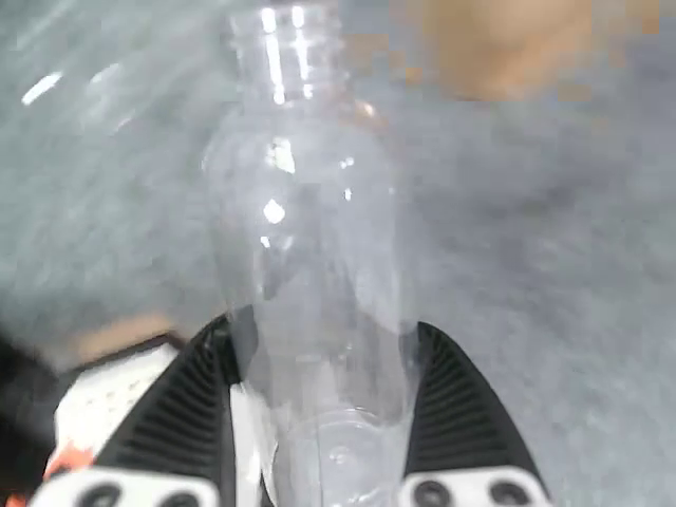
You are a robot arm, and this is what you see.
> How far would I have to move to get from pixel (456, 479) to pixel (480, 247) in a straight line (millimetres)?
154 mm
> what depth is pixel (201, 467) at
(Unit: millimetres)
86 mm
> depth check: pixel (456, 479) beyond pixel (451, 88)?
No
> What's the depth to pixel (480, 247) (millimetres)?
222 mm
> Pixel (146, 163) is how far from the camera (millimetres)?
202 mm
